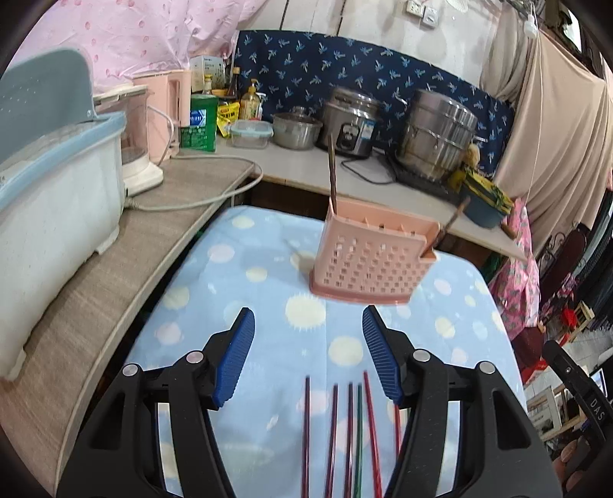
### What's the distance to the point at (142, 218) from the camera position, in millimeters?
I'd estimate 332 millimeters.

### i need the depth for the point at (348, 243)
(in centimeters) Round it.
Maybe 31 centimeters.

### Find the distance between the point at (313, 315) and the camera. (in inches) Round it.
Around 14 inches.

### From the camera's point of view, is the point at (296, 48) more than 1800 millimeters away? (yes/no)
No

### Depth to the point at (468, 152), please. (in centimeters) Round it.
Depth: 77 centimeters.

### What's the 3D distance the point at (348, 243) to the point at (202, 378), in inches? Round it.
It comes to 10 inches.

